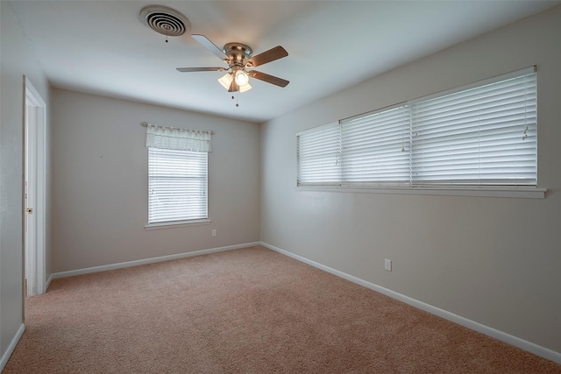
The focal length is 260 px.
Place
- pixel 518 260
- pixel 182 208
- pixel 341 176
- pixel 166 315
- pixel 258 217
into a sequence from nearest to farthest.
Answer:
1. pixel 518 260
2. pixel 166 315
3. pixel 341 176
4. pixel 182 208
5. pixel 258 217

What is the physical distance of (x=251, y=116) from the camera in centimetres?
471

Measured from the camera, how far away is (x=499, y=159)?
213cm

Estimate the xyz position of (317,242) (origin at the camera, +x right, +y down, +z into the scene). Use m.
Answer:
(0.57, 0.84, 3.88)

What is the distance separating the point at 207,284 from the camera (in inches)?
128

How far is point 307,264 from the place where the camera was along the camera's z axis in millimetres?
4023

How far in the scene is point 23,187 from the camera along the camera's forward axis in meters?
2.16

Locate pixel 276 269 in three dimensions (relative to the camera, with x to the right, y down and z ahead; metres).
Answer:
(-0.06, 1.22, 3.80)

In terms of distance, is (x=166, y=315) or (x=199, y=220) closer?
(x=166, y=315)

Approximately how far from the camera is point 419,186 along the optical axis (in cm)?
267

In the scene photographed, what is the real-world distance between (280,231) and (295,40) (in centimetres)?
323

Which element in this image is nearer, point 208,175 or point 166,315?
point 166,315

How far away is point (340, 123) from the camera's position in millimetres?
3525

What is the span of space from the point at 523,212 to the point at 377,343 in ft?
5.04

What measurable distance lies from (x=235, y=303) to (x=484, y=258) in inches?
93.4

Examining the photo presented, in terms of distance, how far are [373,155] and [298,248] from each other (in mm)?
2008

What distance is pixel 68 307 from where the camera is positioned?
2.61 meters

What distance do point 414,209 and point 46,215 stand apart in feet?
13.7

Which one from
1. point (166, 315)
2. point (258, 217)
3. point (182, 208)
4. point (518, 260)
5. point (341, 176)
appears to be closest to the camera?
point (518, 260)

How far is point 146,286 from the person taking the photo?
3.16 m

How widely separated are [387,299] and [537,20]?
2754 mm

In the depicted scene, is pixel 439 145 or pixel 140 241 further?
pixel 140 241

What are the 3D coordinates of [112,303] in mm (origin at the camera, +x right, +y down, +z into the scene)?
(-1785, 1240, 2723)
